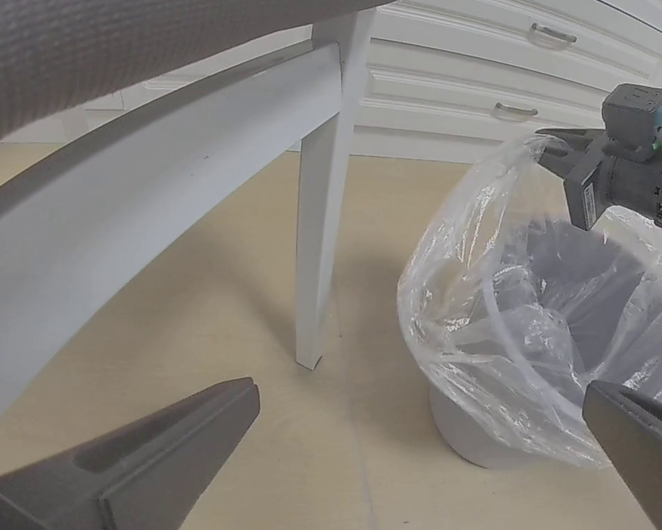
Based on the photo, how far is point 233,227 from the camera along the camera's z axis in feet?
1.965

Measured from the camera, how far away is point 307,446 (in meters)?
0.401

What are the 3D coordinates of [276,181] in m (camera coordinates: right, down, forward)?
(-0.107, -0.156, 0.685)

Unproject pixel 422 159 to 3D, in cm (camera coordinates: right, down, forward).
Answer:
(20.5, -24.0, 78.1)

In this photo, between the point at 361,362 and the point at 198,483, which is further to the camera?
the point at 361,362

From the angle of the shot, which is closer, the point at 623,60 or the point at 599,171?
the point at 599,171

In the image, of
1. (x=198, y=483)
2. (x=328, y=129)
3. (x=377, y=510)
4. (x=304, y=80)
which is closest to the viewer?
(x=198, y=483)

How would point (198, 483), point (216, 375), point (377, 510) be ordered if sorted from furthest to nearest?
1. point (216, 375)
2. point (377, 510)
3. point (198, 483)

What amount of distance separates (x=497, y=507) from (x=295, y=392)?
0.903ft

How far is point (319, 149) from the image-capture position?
217mm

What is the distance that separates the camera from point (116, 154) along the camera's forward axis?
9.0 cm

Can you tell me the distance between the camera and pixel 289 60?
0.139 meters

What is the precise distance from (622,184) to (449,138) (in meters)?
0.572

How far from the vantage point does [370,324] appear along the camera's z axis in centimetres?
50.7

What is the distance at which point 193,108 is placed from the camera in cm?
10.7

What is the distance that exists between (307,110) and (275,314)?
378 millimetres

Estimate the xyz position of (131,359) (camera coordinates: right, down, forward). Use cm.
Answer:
(-25.5, 12.2, 44.4)

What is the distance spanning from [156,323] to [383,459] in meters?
0.332

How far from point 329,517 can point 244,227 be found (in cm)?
43.5

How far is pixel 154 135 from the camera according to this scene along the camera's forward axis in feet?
0.324

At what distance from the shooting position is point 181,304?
501mm

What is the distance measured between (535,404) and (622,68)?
80.6 cm

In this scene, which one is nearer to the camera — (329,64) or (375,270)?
(329,64)
